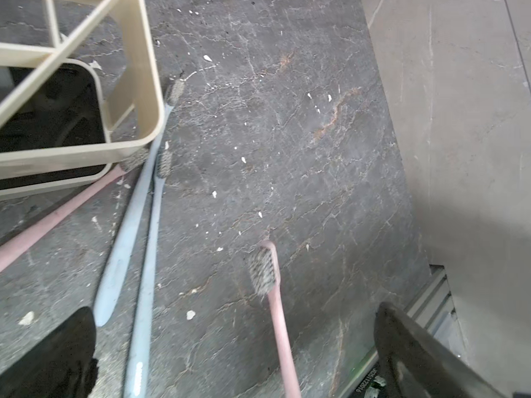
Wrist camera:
Q1. What about the grey toothbrush at (112, 281), within 30 centimeters of the jaw tips? Reply YES or NO.
A1. YES

